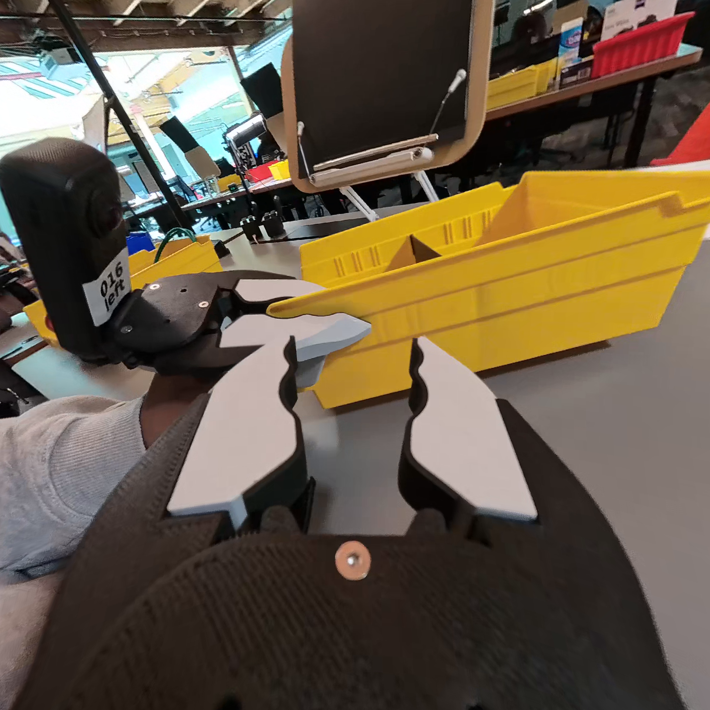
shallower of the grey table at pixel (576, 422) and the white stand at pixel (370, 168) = grey table
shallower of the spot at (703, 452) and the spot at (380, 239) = spot at (703, 452)
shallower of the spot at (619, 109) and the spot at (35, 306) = spot at (35, 306)
